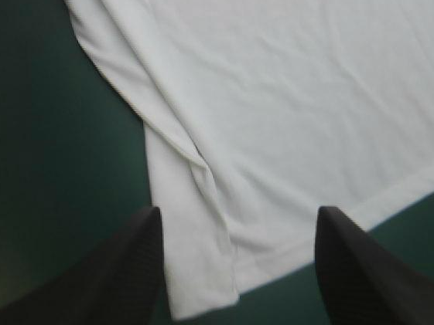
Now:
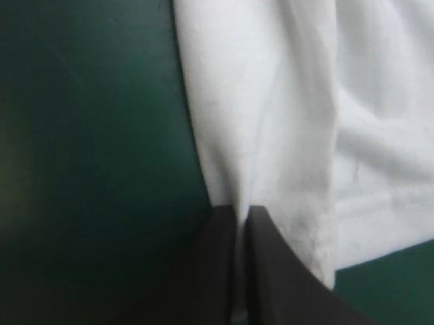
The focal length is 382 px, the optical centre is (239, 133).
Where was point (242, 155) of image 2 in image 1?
[183, 252]
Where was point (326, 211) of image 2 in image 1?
[224, 274]
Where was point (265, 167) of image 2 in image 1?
[195, 256]
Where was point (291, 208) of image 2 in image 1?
[208, 274]
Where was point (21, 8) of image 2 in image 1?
[96, 206]
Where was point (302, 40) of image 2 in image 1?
[204, 201]
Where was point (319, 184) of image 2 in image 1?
[219, 262]
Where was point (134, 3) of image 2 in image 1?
[137, 198]
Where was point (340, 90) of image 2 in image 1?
[224, 219]
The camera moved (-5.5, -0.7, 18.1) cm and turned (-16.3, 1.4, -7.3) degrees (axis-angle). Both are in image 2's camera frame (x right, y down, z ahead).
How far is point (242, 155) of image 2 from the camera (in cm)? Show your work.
In image 1: (183, 252)
Lens distortion: small
With the camera's turn undone = (183, 252) rotated by (16.3, -1.4, 7.3) degrees = (169, 132)
Disparity in x = 169 - 242 = -73 px
Pixels from centre = 169 - 239 = -70 px
Depth = (focal length * move right - pixels from centre * move ahead) / disparity = (382 * (-5.5) - (-70) * 18.1) / (-73) = (-2101 - (-1267)) / (-73) = -834 / (-73) = 11.4 cm
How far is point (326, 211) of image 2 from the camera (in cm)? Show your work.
In image 1: (224, 274)
Lens distortion: small
With the camera's turn undone = (224, 274) rotated by (16.3, -1.4, 7.3) degrees = (206, 156)
Disparity in x = 206 - 326 = -120 px
Pixels from centre = 206 - 239 = -33 px
Depth = (focal length * move right - pixels from centre * move ahead) / disparity = (382 * (-5.5) - (-33) * 18.1) / (-120) = (-2101 - (-597.3)) / (-120) = -1503.7 / (-120) = 12.5 cm
